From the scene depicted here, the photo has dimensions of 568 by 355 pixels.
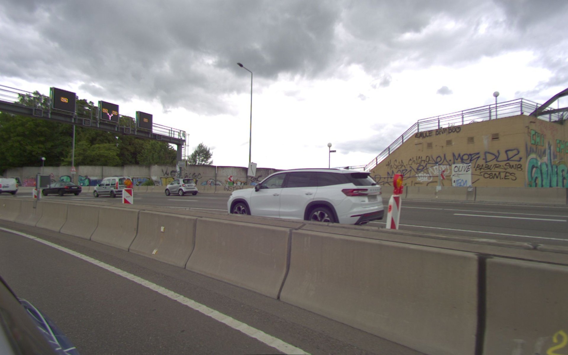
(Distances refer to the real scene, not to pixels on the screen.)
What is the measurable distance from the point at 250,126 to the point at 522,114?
1963 centimetres

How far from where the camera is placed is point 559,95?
30714 millimetres

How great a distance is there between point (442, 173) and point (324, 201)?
505 inches

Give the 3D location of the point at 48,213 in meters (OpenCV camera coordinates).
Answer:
(-7.31, 1.13, 9.34)

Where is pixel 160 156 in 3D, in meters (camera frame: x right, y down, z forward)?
(-20.00, -3.26, 49.73)

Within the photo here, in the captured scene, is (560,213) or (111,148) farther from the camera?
(111,148)

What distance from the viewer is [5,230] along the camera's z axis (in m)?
9.13

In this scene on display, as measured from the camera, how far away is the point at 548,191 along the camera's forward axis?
13432 millimetres

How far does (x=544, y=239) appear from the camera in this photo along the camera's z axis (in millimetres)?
6311

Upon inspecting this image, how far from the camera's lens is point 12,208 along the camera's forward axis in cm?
1112

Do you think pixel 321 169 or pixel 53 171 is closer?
pixel 321 169

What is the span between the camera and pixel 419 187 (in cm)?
599

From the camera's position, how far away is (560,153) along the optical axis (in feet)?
56.5

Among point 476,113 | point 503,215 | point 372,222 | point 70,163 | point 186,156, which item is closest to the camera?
point 372,222

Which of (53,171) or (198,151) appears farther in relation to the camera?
(198,151)

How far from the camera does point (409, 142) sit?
21525mm

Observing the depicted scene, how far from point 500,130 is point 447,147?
310 centimetres

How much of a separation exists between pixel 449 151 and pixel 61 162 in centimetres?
6086

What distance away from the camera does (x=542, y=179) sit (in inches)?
636

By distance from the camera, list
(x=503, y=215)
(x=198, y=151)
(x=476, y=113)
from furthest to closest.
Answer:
(x=198, y=151), (x=476, y=113), (x=503, y=215)

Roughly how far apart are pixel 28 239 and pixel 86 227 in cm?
149

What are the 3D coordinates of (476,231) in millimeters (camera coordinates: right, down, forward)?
(4929, 1344, 7383)

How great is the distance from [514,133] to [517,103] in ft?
5.19
